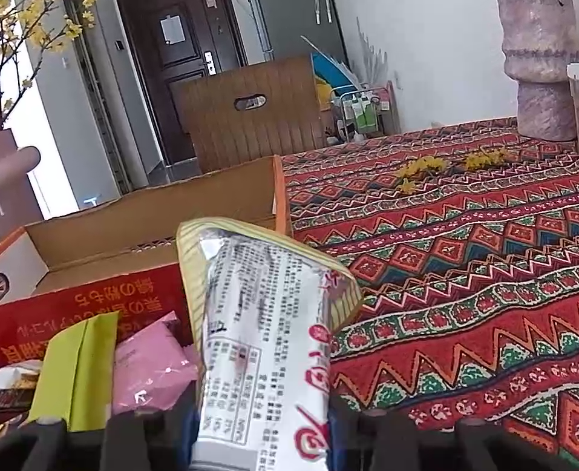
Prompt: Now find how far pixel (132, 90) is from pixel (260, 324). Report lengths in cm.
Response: 457.8 centimeters

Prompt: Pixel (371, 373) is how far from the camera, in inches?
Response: 9.6 inches

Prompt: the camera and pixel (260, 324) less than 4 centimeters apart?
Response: Nope

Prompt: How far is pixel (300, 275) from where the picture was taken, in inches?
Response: 4.8 inches

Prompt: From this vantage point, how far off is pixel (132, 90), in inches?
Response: 163.5 inches

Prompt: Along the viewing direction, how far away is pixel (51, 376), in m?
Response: 0.204 meters

